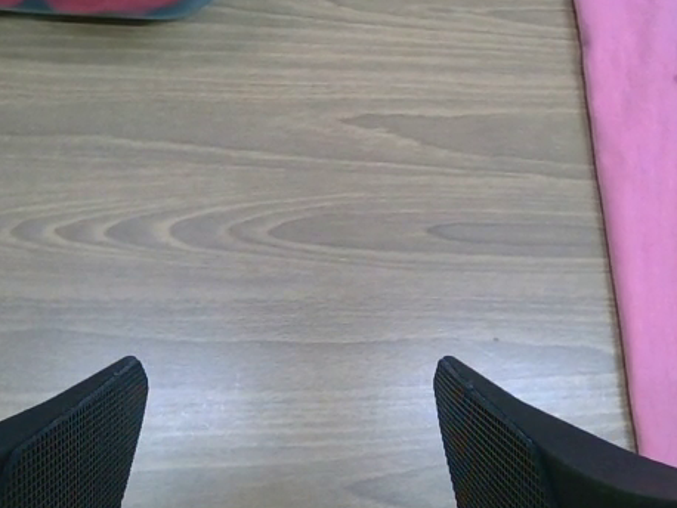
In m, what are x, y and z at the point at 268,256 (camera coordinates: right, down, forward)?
(-0.041, 0.002, 0.334)

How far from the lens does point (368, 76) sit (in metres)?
0.387

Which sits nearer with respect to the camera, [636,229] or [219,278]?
[219,278]

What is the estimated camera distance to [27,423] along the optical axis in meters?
0.095

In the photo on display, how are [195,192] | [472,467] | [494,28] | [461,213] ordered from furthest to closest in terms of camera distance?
[494,28] → [461,213] → [195,192] → [472,467]

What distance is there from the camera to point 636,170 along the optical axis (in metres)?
0.386

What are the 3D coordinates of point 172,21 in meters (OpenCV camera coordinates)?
(-0.107, -0.149, 0.377)

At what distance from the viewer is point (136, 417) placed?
0.456 feet

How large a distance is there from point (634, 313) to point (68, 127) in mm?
356

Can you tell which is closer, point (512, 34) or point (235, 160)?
point (235, 160)

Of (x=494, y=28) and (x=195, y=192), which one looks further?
(x=494, y=28)

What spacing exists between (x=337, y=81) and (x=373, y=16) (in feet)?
0.194

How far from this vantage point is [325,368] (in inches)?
12.51

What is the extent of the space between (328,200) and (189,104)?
105mm

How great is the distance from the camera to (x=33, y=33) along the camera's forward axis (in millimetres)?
358

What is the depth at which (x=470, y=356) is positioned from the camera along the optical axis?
0.333 metres

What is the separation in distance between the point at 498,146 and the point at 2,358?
0.320 metres

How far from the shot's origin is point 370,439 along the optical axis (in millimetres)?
308

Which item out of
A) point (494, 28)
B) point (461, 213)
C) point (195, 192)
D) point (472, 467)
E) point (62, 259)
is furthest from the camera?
point (494, 28)

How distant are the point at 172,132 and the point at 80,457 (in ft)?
0.903

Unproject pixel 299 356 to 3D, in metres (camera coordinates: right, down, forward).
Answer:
(-0.022, 0.057, 0.318)

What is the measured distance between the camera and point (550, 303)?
353 mm

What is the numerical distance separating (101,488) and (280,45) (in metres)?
0.326
